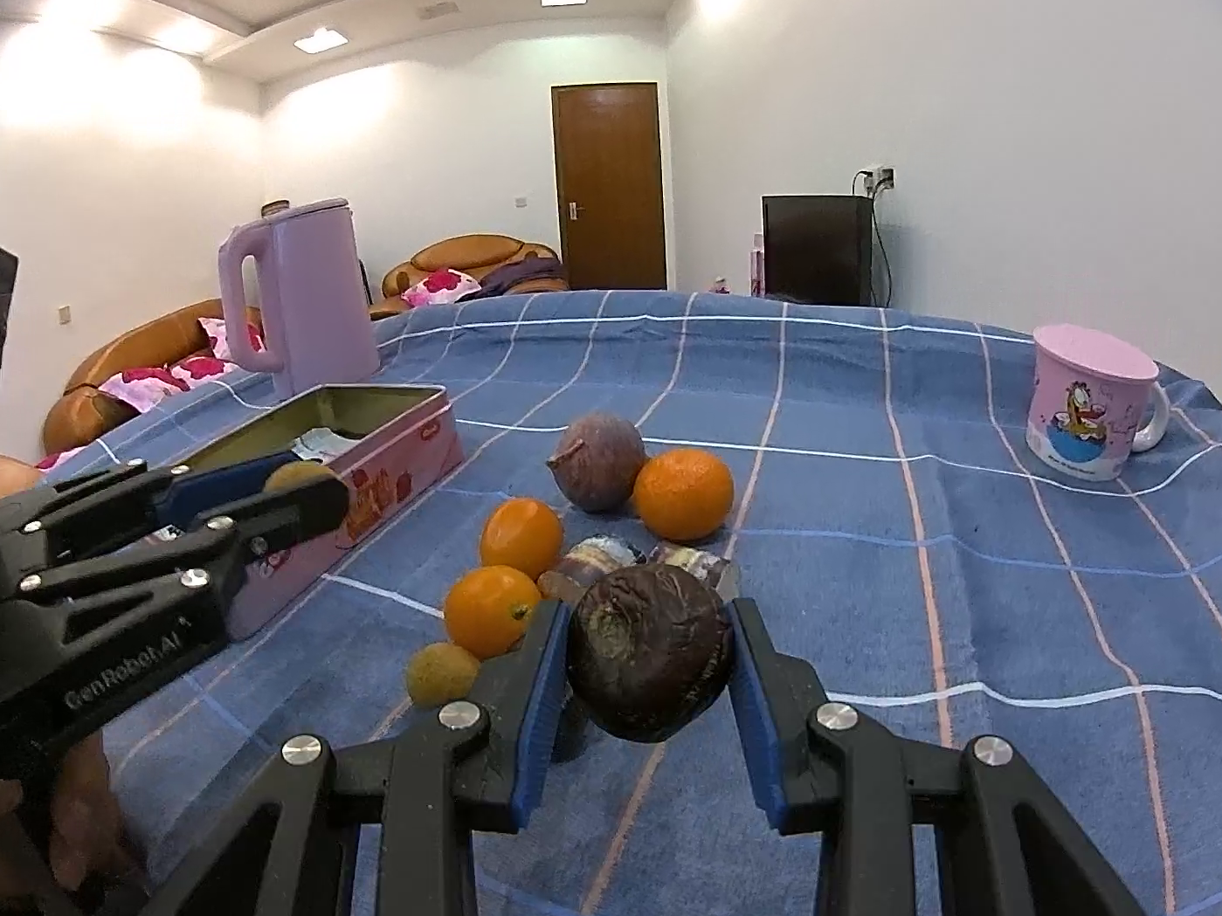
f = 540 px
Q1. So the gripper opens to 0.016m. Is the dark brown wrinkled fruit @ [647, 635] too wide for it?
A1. yes

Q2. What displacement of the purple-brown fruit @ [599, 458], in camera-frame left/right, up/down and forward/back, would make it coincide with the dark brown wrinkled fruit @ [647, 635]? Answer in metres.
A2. right by 0.021, down by 0.039 and back by 0.146

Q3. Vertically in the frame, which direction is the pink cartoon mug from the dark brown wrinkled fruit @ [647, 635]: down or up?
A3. up

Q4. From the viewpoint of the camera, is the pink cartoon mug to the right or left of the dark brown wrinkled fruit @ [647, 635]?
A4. right

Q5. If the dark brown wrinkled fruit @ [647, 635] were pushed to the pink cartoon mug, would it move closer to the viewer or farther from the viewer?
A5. farther

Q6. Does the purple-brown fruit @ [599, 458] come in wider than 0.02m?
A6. yes

